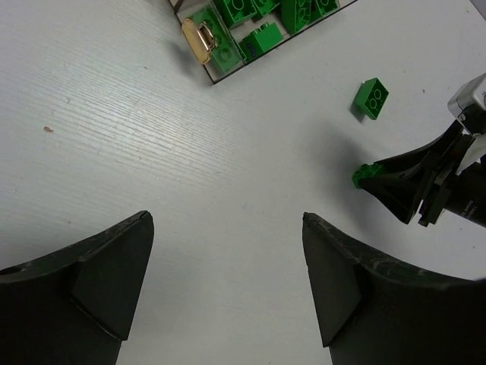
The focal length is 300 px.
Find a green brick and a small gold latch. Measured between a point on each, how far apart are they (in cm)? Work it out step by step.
Green brick: pixel (372, 95), depth ~ 39.8 cm
Small gold latch: pixel (200, 37), depth ~ 25.6 cm
Gap in the image plane ~ 21.4 cm
Depth gap = 39.8 - 25.6 = 14.2 cm
Distance = sqrt(gap in the image plane**2 + depth gap**2) = sqrt(21.4**2 + 14.2**2) = 25.7 cm
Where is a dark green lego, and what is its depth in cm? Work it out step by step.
Position in the image: (262, 39)
Edges: (254, 30), (267, 50)
Span in the image = sqrt((267 - 254)**2 + (50 - 30)**2) = 24 px
Real span ~ 2.4 cm
Distance from the camera = focal length * real span / span in the image = 300 * 2.4 / 24 = 30.0 cm
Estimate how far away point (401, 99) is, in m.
0.457
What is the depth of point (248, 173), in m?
0.335
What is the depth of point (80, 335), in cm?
8.2
